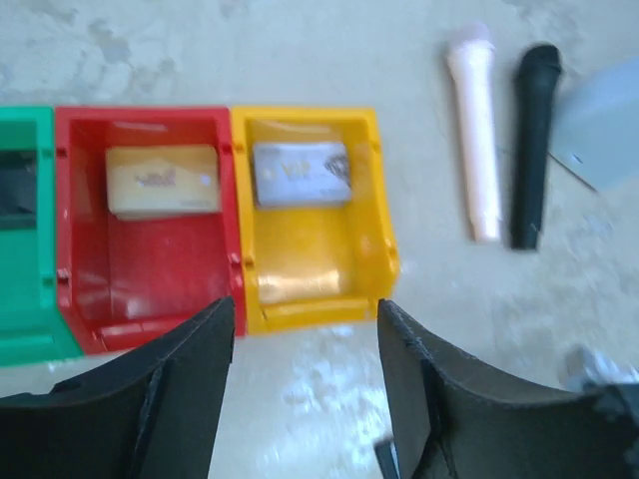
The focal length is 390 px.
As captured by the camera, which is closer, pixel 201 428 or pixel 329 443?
pixel 201 428

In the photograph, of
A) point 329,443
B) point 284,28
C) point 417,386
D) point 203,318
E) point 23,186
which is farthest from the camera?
point 284,28

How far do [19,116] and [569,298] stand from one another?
1.737 ft

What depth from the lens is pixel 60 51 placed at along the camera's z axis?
0.346m

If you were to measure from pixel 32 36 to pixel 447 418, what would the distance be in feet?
1.472

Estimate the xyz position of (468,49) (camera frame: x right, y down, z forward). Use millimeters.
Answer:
(148, -201, 400)

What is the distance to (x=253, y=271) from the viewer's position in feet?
0.923

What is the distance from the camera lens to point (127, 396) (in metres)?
0.066

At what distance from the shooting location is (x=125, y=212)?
1.035 ft

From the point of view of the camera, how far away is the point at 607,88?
38.6 centimetres

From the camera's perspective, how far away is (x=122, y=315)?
0.323 meters

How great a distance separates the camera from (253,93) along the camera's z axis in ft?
1.249

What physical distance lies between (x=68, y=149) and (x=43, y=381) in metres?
0.189

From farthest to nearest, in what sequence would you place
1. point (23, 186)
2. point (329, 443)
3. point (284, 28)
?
point (284, 28) → point (329, 443) → point (23, 186)

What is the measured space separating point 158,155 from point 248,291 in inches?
5.64

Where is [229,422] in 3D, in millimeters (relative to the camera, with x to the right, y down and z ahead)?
(-84, 156, 335)

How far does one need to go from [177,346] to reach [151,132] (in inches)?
9.94

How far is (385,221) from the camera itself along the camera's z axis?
0.316 metres

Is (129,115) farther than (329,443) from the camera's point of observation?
No

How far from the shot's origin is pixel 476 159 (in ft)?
1.314

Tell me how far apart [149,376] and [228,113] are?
0.824 ft

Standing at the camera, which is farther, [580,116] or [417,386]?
[580,116]

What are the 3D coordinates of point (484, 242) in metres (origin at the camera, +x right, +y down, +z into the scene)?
(0.170, 0.000, 0.415)
